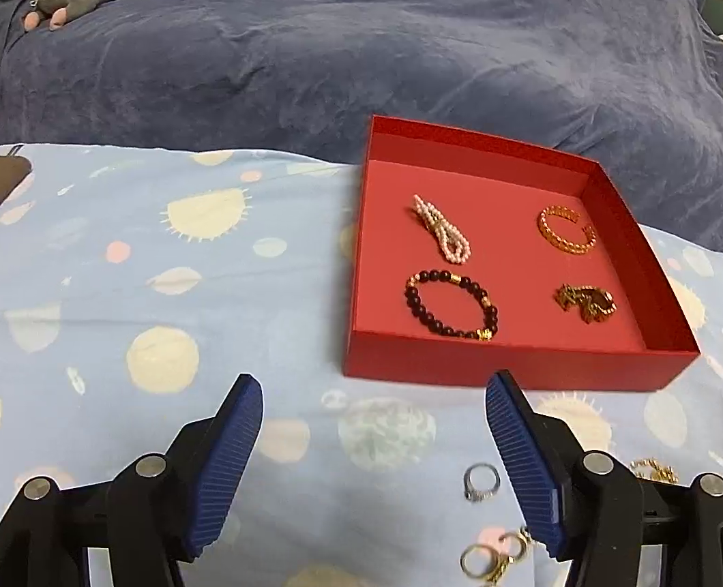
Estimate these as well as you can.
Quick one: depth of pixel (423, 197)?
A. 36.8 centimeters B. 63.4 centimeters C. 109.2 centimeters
A
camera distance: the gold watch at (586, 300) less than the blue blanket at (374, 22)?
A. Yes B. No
A
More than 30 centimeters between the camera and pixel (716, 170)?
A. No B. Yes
B
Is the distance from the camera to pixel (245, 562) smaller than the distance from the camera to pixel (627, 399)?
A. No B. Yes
B
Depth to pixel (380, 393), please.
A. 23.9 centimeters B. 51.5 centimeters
A
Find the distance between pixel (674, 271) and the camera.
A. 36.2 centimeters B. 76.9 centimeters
A
